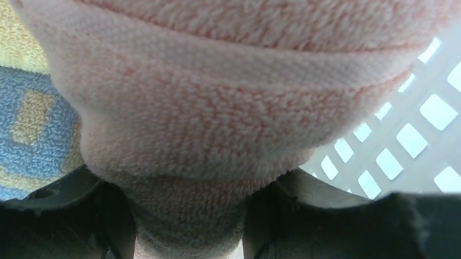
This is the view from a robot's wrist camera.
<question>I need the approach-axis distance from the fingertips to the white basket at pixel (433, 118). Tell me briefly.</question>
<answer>Close to 2.3 cm.</answer>
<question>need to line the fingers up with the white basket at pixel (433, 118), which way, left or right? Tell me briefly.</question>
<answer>Right!</answer>
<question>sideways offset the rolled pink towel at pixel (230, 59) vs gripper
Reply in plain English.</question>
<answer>For the rolled pink towel at pixel (230, 59): 0.8 cm to the right.</answer>
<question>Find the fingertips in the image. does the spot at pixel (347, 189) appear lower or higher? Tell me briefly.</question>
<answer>The spot at pixel (347, 189) is lower in the image.</answer>
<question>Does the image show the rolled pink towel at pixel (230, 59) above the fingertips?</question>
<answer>Yes.</answer>
